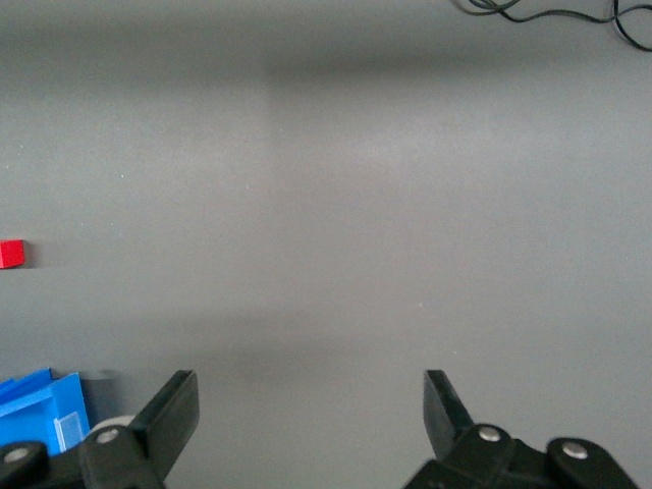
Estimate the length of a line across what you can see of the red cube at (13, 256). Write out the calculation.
Actual size: about 4.1 cm
Edge pixels: (13, 239), (13, 268)
Size in pixels = 268 - 239 = 29 px
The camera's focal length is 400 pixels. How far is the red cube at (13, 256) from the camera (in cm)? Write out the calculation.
Distance from the camera = focal length * actual size / size in pixels = 400 * 4.1 / 29 = 56.6 cm
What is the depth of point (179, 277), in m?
0.564
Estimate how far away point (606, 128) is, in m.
0.518
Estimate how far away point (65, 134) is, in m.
0.546
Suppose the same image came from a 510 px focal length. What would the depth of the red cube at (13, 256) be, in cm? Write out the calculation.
Distance from the camera = focal length * actual size / size in pixels = 510 * 4.1 / 29 = 72.1 cm
